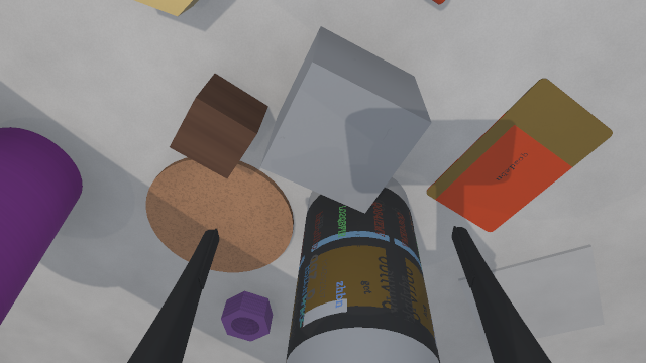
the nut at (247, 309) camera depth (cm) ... 29
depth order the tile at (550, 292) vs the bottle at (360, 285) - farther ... tile
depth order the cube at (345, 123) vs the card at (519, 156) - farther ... card
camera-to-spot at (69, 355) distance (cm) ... 36
